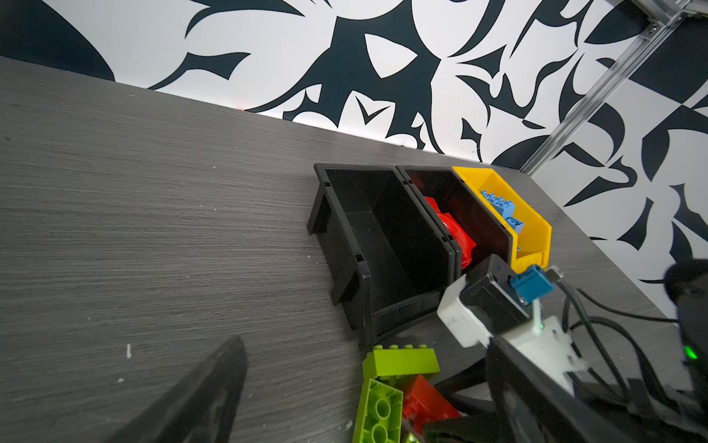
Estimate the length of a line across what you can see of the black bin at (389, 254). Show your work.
Actual size ≈ 18.3 cm
Opposite edges: (336, 164), (416, 320)
Apparent size = √((416 - 336)² + (320 - 164)²) = 175 px
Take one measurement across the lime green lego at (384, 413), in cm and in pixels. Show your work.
Actual size ≈ 3.6 cm
Opposite edges: (358, 410), (401, 416)
Apparent size = √((401 - 358)² + (416 - 410)²) = 43 px
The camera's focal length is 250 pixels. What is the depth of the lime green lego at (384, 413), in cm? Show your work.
Distance from the camera = focal length · actual size / apparent size = 250 · 3.6 / 43 = 20.9 cm
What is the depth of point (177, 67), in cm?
41.7
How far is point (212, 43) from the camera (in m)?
0.41
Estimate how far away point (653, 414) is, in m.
0.13
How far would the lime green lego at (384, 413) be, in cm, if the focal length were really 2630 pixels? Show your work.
Distance from the camera = focal length · actual size / apparent size = 2630 · 3.6 / 43 = 220.2 cm
